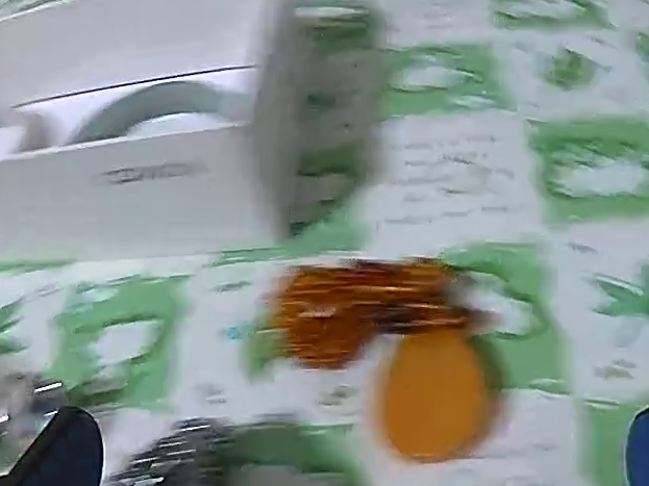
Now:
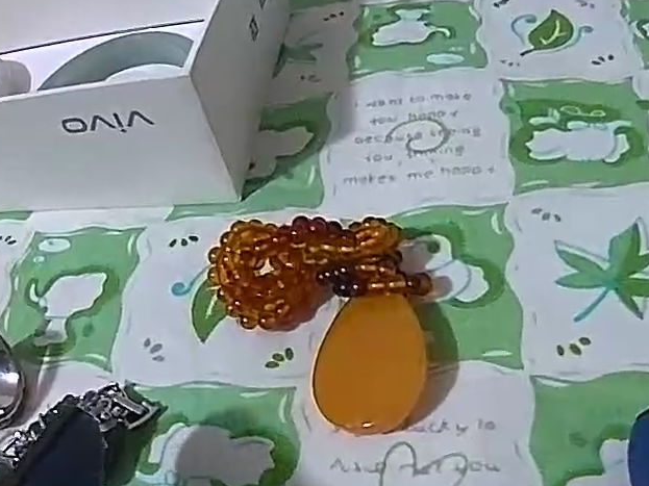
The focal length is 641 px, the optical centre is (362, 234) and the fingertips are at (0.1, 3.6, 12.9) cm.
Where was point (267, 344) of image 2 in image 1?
[325, 384]
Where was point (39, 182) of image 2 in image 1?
[76, 231]
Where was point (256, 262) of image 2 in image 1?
[311, 306]
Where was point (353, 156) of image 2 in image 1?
[391, 199]
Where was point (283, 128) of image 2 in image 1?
[320, 174]
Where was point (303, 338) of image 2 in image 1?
[359, 375]
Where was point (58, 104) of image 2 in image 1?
[98, 156]
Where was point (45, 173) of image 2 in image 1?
[82, 222]
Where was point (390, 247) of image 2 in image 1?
[438, 285]
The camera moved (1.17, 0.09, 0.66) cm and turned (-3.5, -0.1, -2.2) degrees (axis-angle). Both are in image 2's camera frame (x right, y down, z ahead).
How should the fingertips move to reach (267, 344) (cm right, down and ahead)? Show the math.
Same point in image 1: (325, 384)
Lens distortion: small
Corrected for the turn = (325, 384) rotated by (3.5, 0.1, 2.2) degrees = (322, 342)
Disparity in x = 322 - 267 = 55 px
Pixels from centre = 322 - 362 = -40 px
Depth = (focal length * move right - pixels from centre * move ahead) / disparity = (641 * 1.17 - (-40) * 0.66) / 55 = (749.97 - (-26.4)) / 55 = 776.37 / 55 = 14.1 cm
Right of the camera = (x - centre x) * depth / focal length = (267 - 362) * 14.1 / 641 = -2.1 cm
Down from the camera = (y - centre y) * depth / focal length = (344 - 234) * 14.1 / 641 = 2.4 cm
From the fingertips = (right, down, depth) - fingertips = (-2.1, 2.4, 14.1) - (0.1, 3.6, 12.9) = (-2.2, -1.2, 1.2) cm
Would the fingertips close on that exact spot? maybe
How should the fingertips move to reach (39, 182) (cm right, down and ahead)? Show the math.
Same point in image 1: (76, 231)
Lens distortion: too large to triangulate
Depth by eye ~ 17.2 cm
Right of the camera ~ -9.6 cm
Down from the camera ~ -1.5 cm
From the fingertips = (right, down, depth) - fingertips = (-9.6, -1.5, 17.2) - (0.1, 3.6, 12.9) = (-9.7, -5.1, 4.3) cm
Would the fingertips close on that exact spot? no
